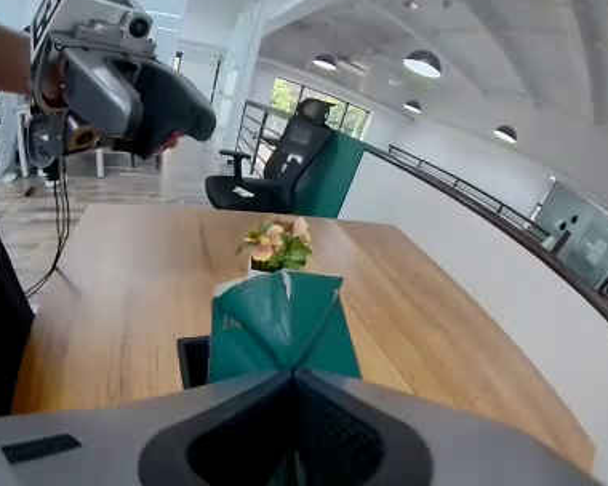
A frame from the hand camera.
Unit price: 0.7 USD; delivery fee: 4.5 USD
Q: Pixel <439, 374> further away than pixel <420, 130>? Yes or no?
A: no
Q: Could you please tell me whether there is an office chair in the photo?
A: Yes, there is a black office chair beyond the table.
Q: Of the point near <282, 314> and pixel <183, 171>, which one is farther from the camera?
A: pixel <183, 171>
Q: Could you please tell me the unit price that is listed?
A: 0.7 USD
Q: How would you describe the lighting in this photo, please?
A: Bright indoor lighting
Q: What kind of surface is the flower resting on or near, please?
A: It is on a wooden tabletop.
